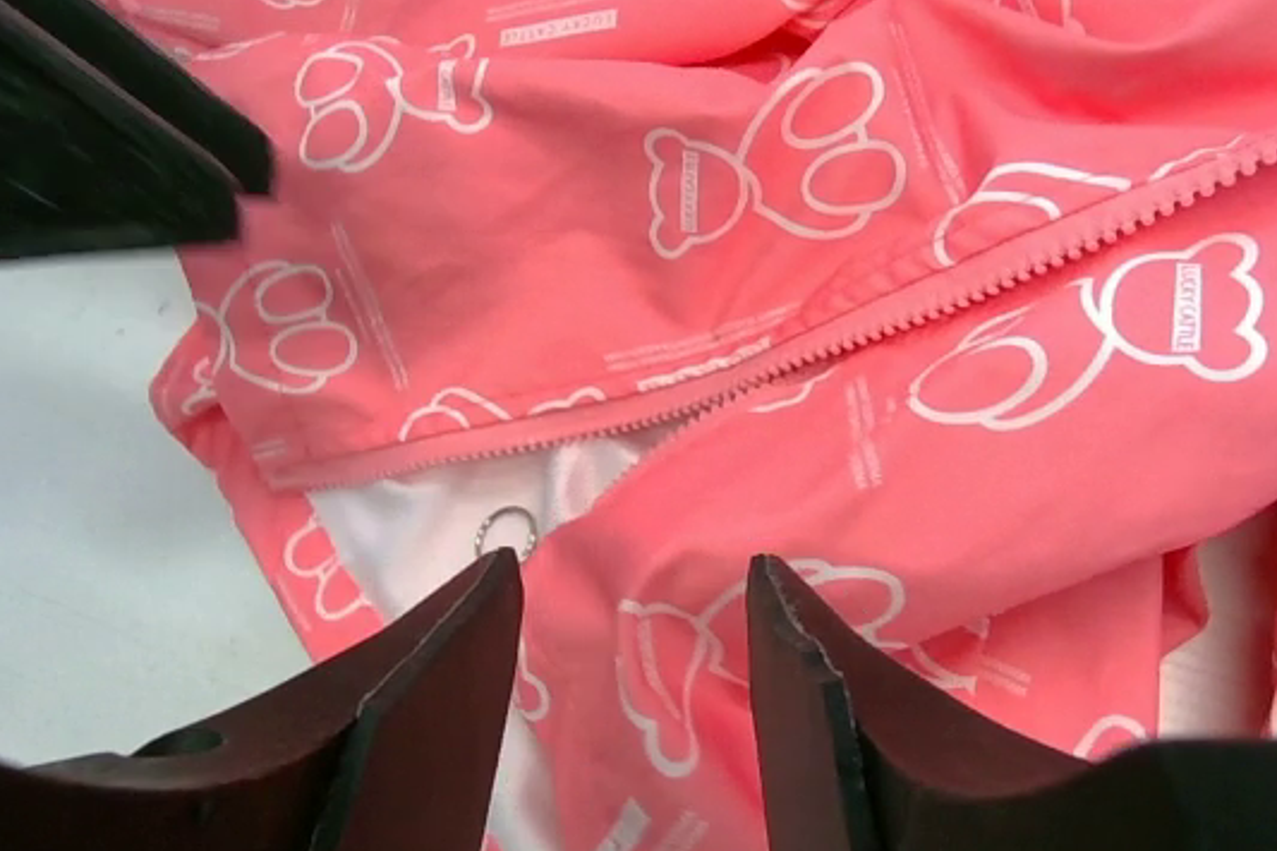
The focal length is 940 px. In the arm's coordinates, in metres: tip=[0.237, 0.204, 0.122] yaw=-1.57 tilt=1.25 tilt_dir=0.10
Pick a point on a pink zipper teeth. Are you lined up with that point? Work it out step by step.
Pink zipper teeth: pixel (1163, 197)
Going straight down, the gripper lands at: (707, 632)
Error right in the image ≈ 0.093 m
Error up in the image ≈ 0.074 m
Image right, in the arm's axes = (cos(yaw), sin(yaw)) = (cos(-1.57), sin(-1.57)) = (0.001, -1.000)
Image up, in the arm's axes = (-sin(yaw), cos(yaw)) = (1.000, 0.001)
Move = error right * image right + error up * image up = 0.093 * (0.001, -1.000) + 0.074 * (1.000, 0.001) = (0.074, -0.093) m
Target = tip + move = (0.237, 0.204) + (0.074, -0.093) = (0.311, 0.111) m
Length of the move = sqrt(0.074^2 + (-0.093)^2) = 0.119 m
Lined up (within 0.02 m)? 0.119 >= 0.02, so no
